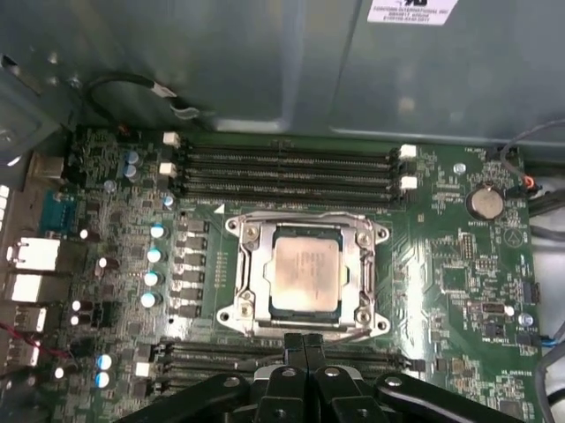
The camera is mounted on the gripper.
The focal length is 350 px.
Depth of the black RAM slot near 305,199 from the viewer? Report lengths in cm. around 22.3 centimetres
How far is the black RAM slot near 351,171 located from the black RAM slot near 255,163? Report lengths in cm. around 6.2 centimetres
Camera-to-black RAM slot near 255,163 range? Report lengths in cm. around 22.7 centimetres
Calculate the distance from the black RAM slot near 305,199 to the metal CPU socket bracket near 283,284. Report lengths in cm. around 5.5 centimetres
